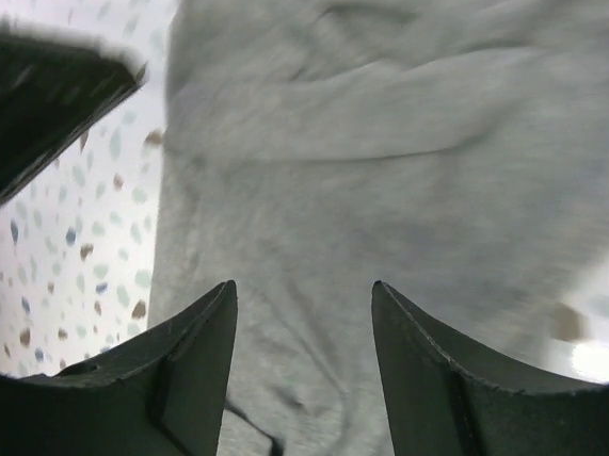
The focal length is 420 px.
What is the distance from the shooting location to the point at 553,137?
16.3cm

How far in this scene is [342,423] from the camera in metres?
0.229

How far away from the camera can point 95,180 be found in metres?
0.333

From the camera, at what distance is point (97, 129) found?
0.324 meters

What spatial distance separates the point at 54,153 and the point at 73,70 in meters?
0.030

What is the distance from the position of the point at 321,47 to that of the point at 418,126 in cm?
6.8

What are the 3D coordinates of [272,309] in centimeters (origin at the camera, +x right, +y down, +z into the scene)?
(-1.8, 4.6, 23.8)

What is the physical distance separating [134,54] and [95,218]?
0.132 metres

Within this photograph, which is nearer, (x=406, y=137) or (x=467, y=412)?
(x=467, y=412)

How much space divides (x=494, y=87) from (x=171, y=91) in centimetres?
17.9

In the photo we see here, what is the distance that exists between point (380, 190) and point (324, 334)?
0.269 ft

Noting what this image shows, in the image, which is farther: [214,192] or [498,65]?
[214,192]

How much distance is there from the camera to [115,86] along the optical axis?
0.158 m

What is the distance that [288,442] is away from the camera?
0.243 m

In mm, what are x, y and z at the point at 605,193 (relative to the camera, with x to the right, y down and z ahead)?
(117, -13, 161)

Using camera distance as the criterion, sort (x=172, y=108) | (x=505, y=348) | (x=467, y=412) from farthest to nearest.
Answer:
(x=172, y=108)
(x=505, y=348)
(x=467, y=412)

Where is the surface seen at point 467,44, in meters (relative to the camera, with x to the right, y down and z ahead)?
(0.068, -0.077, 0.176)

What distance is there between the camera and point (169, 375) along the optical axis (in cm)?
7.8

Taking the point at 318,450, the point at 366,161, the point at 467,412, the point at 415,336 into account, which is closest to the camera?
the point at 467,412

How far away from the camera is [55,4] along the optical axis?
327 mm

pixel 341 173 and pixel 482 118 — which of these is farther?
pixel 341 173

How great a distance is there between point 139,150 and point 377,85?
7.38 inches

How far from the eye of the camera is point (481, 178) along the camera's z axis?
0.183 m
